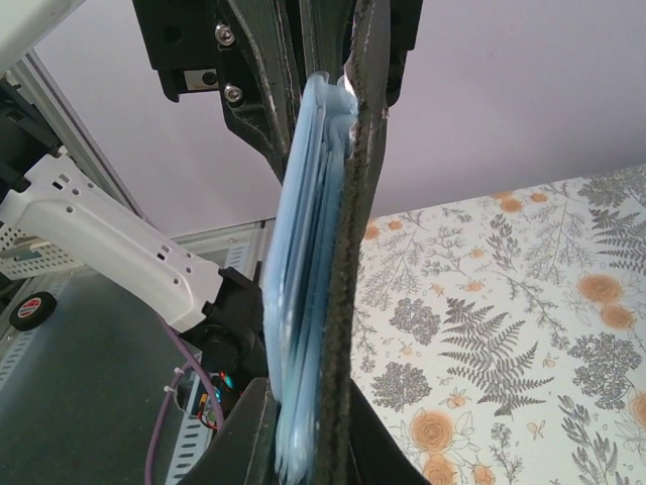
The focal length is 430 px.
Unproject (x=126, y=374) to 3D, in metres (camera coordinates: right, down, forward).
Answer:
(-0.274, 0.183, 0.585)

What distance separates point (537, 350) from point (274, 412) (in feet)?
1.514

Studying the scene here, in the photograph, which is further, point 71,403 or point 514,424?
point 71,403

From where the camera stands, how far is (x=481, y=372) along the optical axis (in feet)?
1.512

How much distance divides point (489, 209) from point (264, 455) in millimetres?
631

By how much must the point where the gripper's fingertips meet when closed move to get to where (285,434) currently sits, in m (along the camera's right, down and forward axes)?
(-0.002, -0.006, -0.032)

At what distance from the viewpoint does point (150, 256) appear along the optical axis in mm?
385

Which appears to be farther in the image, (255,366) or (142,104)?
(142,104)

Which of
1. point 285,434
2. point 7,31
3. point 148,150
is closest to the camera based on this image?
point 285,434

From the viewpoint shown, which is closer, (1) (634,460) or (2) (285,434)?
(2) (285,434)

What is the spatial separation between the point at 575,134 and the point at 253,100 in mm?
633

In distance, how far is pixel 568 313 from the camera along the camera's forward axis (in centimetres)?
48.5

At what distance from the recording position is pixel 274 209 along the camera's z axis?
2.463ft

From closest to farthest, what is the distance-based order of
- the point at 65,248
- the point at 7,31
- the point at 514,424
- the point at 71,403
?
the point at 7,31 < the point at 65,248 < the point at 514,424 < the point at 71,403

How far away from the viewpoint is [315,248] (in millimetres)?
69

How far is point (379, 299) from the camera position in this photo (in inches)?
22.45

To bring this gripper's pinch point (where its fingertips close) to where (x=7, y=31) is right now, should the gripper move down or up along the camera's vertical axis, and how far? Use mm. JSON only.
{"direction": "up", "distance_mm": 162}

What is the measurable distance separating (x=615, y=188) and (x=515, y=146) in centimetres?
14.0

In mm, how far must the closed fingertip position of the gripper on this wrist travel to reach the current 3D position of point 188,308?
330

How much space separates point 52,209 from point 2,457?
41.1 cm

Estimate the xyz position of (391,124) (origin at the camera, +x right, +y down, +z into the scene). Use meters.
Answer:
(0.097, -0.170, 0.634)

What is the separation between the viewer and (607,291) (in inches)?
19.37

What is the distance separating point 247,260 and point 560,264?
44.1cm

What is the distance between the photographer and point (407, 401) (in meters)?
0.458

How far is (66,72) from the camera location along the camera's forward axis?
0.595 meters

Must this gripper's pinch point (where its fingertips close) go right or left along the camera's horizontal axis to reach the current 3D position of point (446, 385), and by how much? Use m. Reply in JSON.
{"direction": "right", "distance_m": 0.132}

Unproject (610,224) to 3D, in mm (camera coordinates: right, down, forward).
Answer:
(360, -22, 560)
